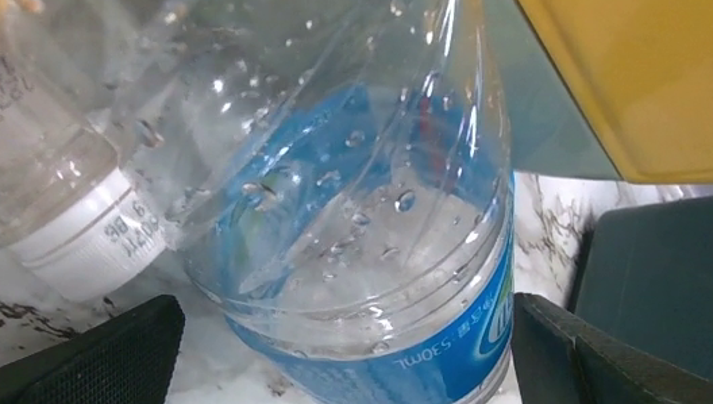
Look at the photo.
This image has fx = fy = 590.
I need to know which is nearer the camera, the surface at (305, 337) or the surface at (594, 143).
The surface at (305, 337).
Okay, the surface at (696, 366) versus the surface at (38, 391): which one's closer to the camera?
The surface at (38, 391).
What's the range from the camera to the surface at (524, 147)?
Approximately 136 mm.
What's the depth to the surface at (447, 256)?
Approximately 102 mm.
